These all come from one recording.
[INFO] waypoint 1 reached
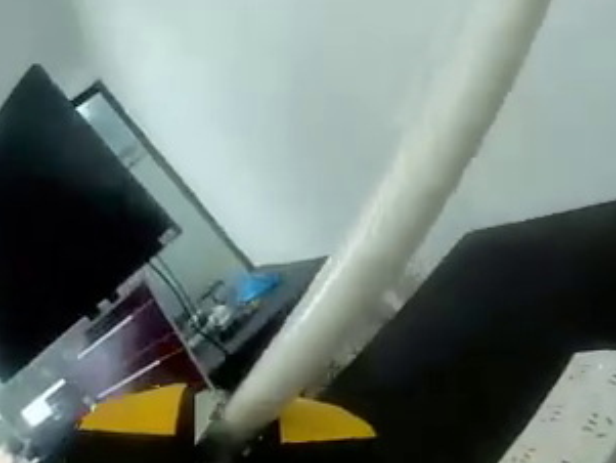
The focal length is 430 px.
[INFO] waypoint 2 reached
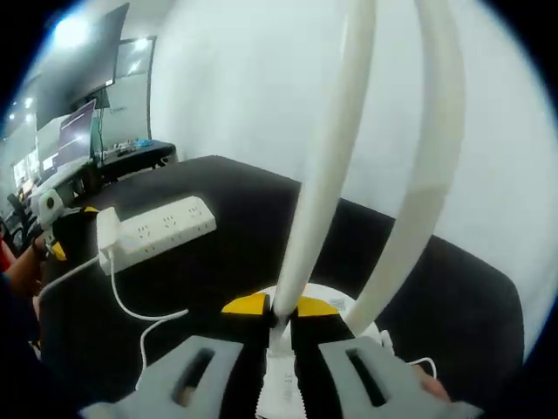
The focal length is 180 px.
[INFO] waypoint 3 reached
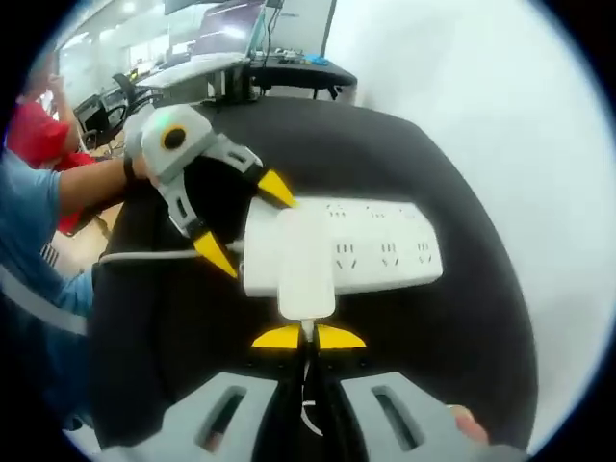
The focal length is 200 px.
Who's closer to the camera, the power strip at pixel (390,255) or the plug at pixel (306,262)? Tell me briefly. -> The plug, I think.
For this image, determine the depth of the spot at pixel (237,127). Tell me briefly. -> Estimated at 34.2 cm.
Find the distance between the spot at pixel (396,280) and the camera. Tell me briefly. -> Roughly 17.4 cm.
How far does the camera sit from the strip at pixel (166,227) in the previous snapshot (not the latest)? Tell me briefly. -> 23.1 cm.
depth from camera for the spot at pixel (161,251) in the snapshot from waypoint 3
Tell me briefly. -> 17.7 cm, roughly.
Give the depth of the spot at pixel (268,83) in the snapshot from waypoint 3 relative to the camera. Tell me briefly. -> That's 94.8 cm.
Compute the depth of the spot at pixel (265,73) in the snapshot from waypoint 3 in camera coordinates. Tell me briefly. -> Maybe 89.1 cm.
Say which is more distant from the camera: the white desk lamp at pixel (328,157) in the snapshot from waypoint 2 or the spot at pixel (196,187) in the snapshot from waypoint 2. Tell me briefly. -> The spot at pixel (196,187) in the snapshot from waypoint 2 sits farther back.
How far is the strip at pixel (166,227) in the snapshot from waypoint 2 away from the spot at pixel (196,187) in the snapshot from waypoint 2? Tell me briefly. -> They're about 23.1 cm apart.
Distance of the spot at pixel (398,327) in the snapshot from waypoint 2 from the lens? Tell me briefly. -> It's 13.7 cm away.
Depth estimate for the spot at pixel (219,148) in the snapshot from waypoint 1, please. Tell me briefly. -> The spot at pixel (219,148) in the snapshot from waypoint 1 sits about 166.0 cm away.
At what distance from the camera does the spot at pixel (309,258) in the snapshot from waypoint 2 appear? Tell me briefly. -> The camera is 6.5 cm from the spot at pixel (309,258) in the snapshot from waypoint 2.
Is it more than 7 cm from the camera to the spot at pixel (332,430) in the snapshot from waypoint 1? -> Yes
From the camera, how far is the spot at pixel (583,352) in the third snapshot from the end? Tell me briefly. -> Approximately 34.1 cm.
